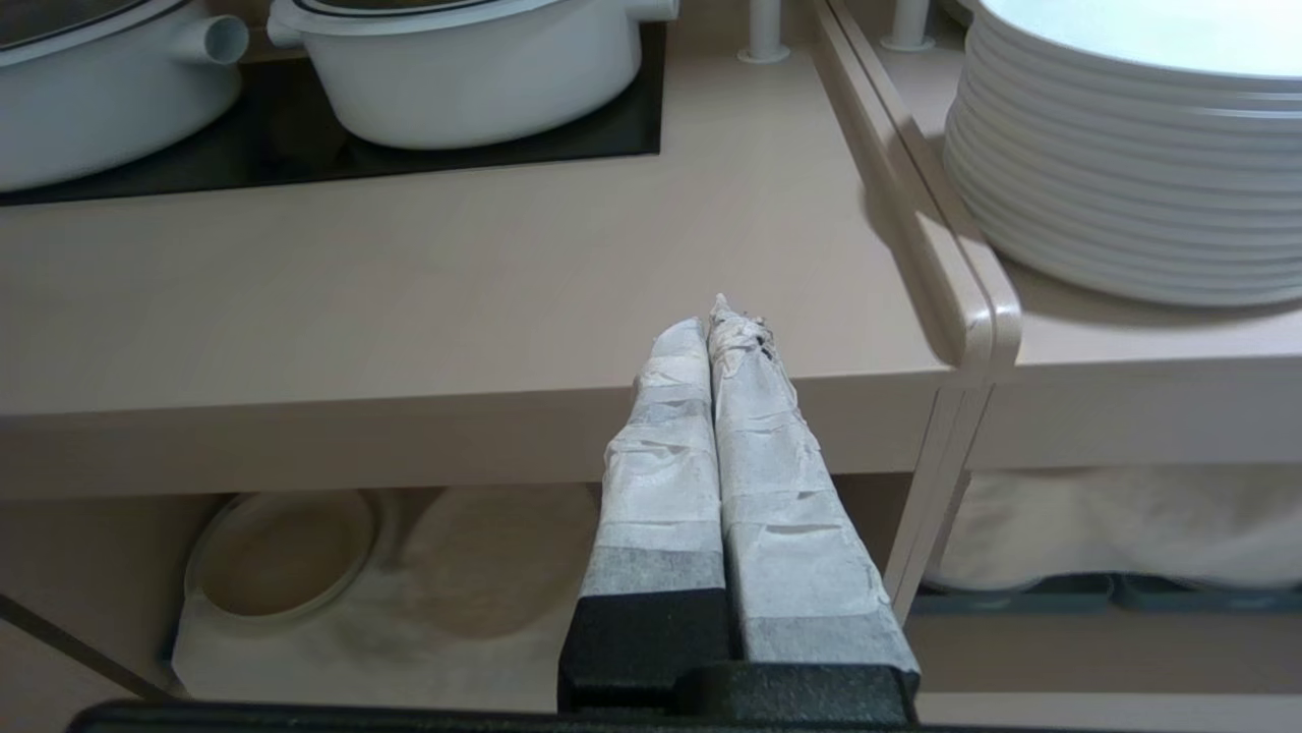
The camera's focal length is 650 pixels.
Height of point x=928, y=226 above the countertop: 0.026 m.
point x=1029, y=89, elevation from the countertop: 0.102 m.
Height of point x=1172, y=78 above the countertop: 0.121 m.
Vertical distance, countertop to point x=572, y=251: 0.000 m.
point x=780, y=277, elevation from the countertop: 0.000 m.
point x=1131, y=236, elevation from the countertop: 0.044 m.
